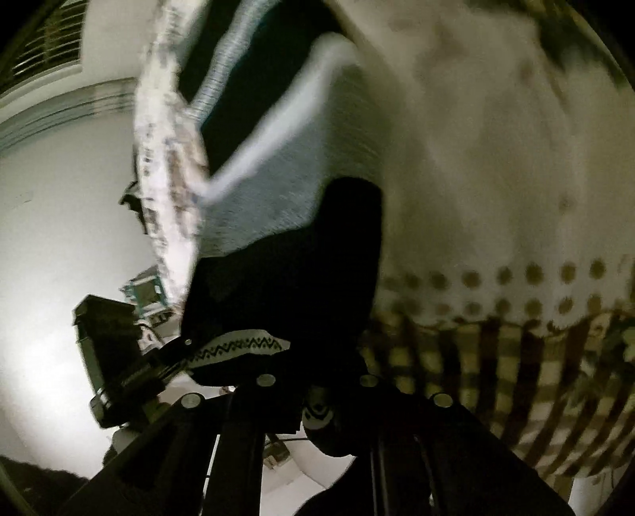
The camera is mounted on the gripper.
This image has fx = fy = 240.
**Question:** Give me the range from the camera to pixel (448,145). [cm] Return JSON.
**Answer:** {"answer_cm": 11.9}

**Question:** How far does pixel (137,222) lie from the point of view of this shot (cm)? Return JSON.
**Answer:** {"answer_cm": 166.8}

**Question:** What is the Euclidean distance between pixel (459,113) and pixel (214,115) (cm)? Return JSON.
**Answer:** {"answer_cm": 26.4}

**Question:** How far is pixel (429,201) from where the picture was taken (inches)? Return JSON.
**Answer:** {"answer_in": 5.6}

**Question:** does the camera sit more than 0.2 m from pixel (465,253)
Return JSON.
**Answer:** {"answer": false}

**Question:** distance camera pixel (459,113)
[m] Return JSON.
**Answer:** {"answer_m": 0.105}

